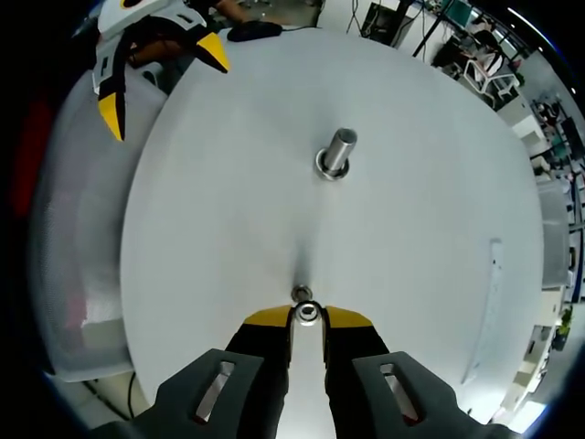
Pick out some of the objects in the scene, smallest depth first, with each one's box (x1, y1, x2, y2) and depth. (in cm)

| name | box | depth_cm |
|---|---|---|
| silver metal ring | [294, 302, 320, 327] | 11.9 |
| silver metal cylinder | [324, 128, 357, 173] | 14.2 |
| silver metal cylinder | [291, 284, 313, 304] | 17.3 |
| silver metal ring | [315, 148, 350, 181] | 19.0 |

